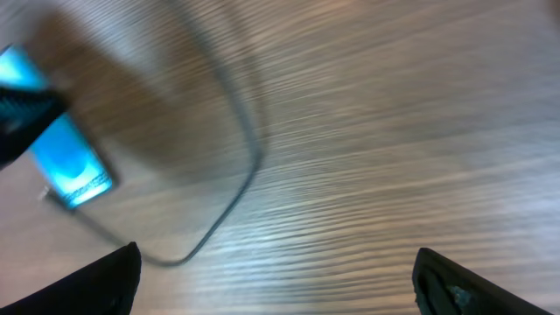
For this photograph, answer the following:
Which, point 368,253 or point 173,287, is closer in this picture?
point 368,253

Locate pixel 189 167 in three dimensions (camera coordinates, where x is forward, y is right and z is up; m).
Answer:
(0.242, -0.075, -0.009)

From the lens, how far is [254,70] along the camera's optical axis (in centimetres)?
19.9

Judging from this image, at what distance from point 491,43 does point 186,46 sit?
19.3 cm

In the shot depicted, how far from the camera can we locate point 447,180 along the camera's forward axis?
19.2 centimetres

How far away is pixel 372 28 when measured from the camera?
0.171m

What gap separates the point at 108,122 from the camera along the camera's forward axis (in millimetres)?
247

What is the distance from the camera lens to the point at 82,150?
0.263 metres

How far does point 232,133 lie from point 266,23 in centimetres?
8.3

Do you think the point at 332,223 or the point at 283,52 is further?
the point at 332,223

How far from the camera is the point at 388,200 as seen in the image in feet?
0.682

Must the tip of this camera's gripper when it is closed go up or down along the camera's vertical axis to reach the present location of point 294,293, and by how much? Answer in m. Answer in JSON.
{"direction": "down", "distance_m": 0.093}

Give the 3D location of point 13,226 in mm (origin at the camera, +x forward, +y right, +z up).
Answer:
(342, -320, -84)

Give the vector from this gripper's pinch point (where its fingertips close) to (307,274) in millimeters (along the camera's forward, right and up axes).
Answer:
(157, 27, -70)

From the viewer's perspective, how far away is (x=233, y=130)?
21.9cm

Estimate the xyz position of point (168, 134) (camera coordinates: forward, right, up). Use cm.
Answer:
(23.6, -9.1, 1.9)

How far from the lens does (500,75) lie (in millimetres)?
163

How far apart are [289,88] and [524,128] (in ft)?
0.482

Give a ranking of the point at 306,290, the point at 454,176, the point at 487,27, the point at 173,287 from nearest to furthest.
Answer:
the point at 487,27, the point at 454,176, the point at 306,290, the point at 173,287

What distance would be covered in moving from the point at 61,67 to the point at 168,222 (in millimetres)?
163

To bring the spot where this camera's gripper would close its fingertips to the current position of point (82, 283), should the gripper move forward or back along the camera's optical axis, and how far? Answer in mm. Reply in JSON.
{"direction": "back", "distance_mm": 27}

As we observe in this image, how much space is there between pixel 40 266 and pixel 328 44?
0.434 metres

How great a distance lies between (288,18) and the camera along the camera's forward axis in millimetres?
181

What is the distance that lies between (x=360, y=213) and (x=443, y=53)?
0.397 ft

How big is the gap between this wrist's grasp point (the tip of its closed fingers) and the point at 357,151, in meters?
0.126

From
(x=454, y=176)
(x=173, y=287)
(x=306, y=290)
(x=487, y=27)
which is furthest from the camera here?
(x=173, y=287)

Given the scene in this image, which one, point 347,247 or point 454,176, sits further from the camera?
point 347,247
